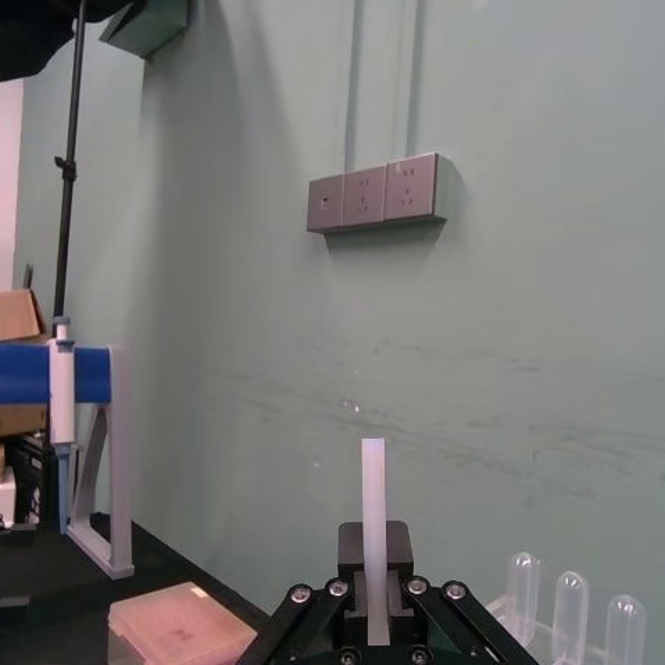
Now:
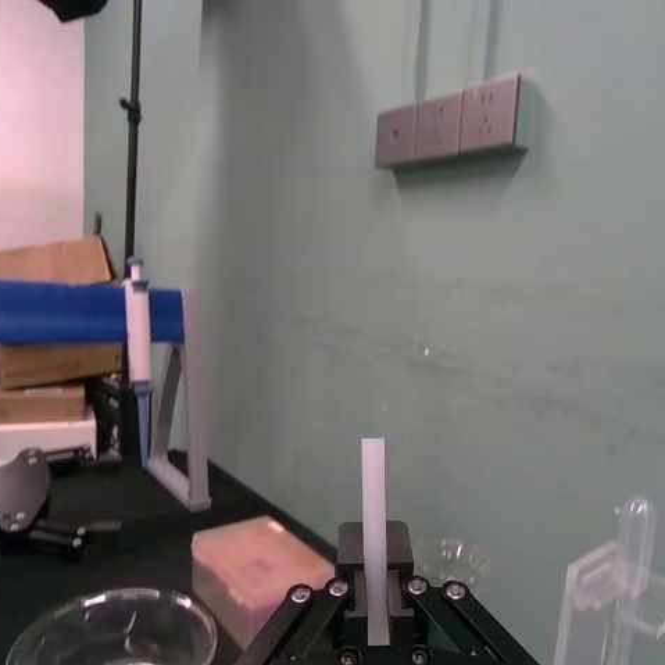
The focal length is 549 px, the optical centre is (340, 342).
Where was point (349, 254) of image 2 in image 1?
[281, 314]
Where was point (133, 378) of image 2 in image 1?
[55, 439]
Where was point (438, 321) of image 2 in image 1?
[366, 379]
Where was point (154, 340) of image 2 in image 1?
[79, 401]
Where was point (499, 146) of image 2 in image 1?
[419, 216]
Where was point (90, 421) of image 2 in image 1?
[9, 483]
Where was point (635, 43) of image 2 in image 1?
[534, 132]
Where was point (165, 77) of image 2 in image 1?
[104, 136]
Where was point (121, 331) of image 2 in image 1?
[43, 391]
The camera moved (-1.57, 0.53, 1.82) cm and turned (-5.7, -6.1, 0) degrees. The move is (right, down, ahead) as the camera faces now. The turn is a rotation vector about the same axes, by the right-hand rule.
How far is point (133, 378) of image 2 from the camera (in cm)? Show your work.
In image 1: (55, 439)
Lens distortion: small
Corrected for the turn = (55, 439) rotated by (5.7, 6.1, 0) degrees = (128, 380)
Shift in x = 128 - 133 = -5 px, too small to triangulate
Depth by eye ≈ 63.8 cm
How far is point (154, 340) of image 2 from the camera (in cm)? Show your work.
In image 1: (79, 401)
Lens distortion: small
Corrected for the turn = (79, 401) rotated by (5.7, 6.1, 0) degrees = (149, 345)
Shift in x = 149 - 154 = -5 px, too small to triangulate
Depth by eye ≈ 67.8 cm
